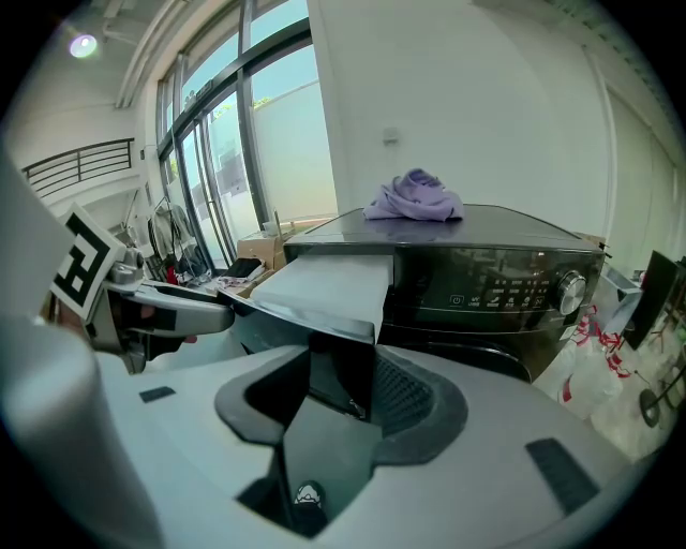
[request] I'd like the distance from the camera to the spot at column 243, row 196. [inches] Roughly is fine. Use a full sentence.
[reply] Looking through the camera, the spot at column 243, row 196 is about 62 in away.
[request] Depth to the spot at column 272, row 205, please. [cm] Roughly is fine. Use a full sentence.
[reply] The spot at column 272, row 205 sits 151 cm from the camera.
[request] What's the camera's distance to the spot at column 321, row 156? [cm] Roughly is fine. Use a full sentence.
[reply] From the lens, the spot at column 321, row 156 is about 114 cm away.
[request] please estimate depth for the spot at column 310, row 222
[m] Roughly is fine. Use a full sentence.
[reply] The spot at column 310, row 222 lies at roughly 1.45 m from the camera.
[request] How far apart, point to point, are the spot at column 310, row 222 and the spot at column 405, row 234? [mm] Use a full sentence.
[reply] As the crow flies, the spot at column 310, row 222 to the spot at column 405, row 234 is 1335 mm.
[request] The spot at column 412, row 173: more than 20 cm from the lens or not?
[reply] yes
